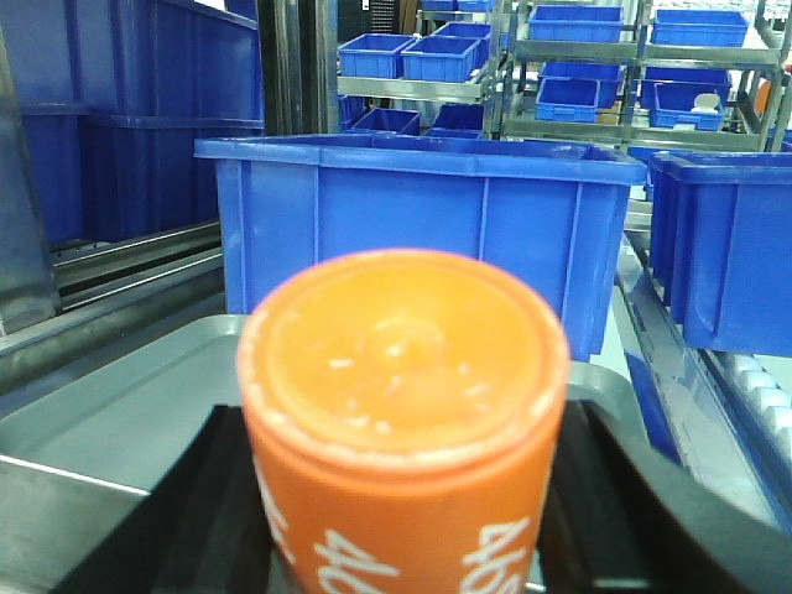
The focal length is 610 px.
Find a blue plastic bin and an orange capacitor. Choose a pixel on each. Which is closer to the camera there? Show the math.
Blue plastic bin: at (421, 210), depth ≈ 49.3 cm
Orange capacitor: at (402, 410), depth ≈ 7.6 cm
Compare the depths: 7.6 < 49.3
Closer to the camera: orange capacitor
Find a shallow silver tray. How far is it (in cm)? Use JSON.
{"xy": [137, 396], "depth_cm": 42.0}
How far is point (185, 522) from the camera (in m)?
0.08
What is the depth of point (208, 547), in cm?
7.7
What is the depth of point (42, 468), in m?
0.29
